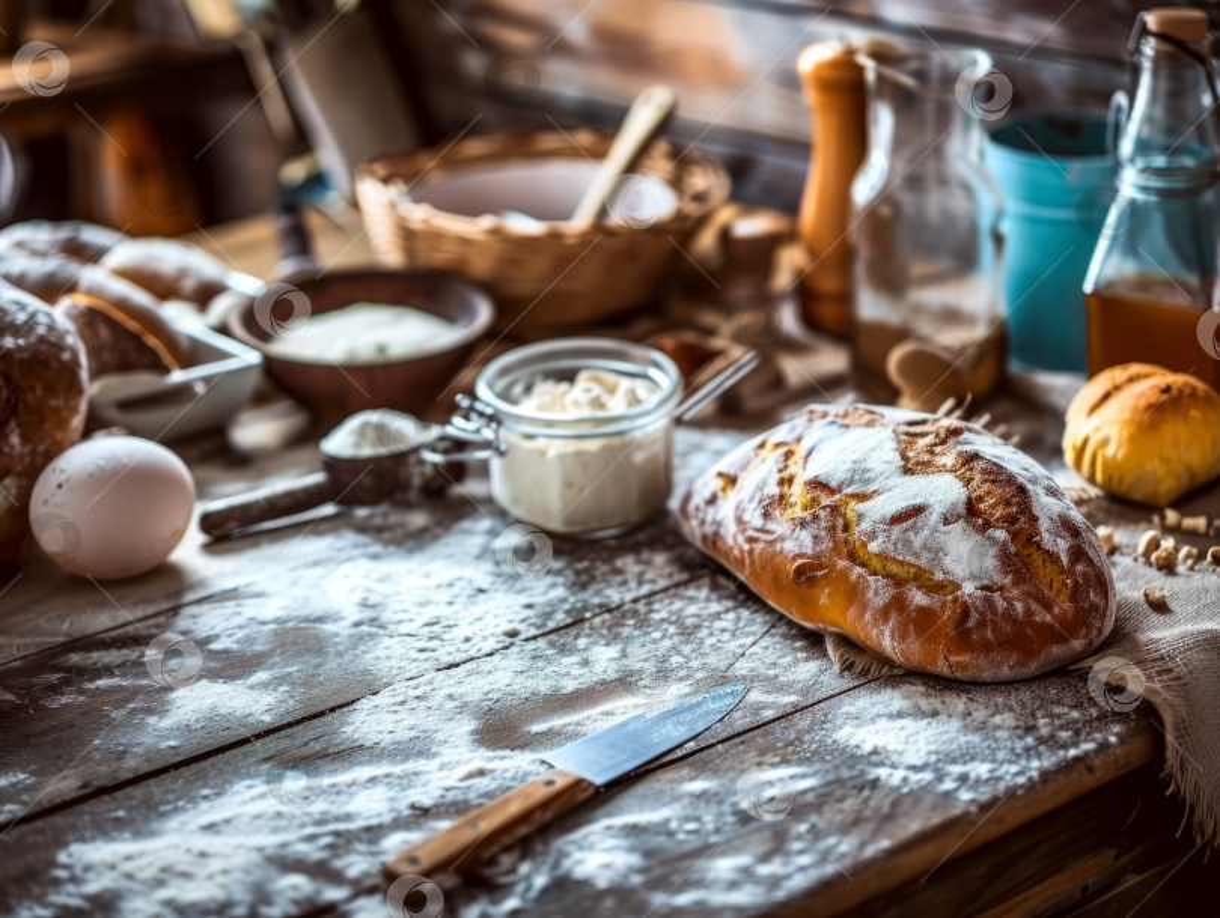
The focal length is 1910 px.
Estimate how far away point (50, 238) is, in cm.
116.5
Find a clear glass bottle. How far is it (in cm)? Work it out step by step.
Pixel: (927, 221)
Opposite edges: (893, 390), (924, 53)
Size in pixels = √((924 − 893)² + (390 − 53)²) = 338 px
Real size ≈ 19.4 cm
Depth = focal length × real size / size in pixels = 1910 × 19.4 / 338 = 109.6 cm
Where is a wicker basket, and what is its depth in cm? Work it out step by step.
Pixel: (545, 249)
Opposite edges: (365, 221), (687, 237)
Size in pixels = √((687 − 365)² + (237 − 221)²) = 322 px
Real size ≈ 19.9 cm
Depth = focal length × real size / size in pixels = 1910 × 19.9 / 322 = 118.0 cm
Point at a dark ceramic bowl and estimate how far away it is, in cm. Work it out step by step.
Pixel: (368, 378)
Opposite edges: (265, 360), (491, 321)
Size in pixels = √((491 − 265)² + (360 − 321)²) = 229 px
Real size ≈ 13.2 cm
Depth = focal length × real size / size in pixels = 1910 × 13.2 / 229 = 110.1 cm
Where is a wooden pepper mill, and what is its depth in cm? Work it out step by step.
Pixel: (830, 179)
Opposite edges: (824, 330), (836, 41)
Size in pixels = √((836 − 824)² + (330 − 41)²) = 289 px
Real size ≈ 17.8 cm
Depth = focal length × real size / size in pixels = 1910 × 17.8 / 289 = 117.6 cm
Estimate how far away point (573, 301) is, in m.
1.183
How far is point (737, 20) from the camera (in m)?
1.325
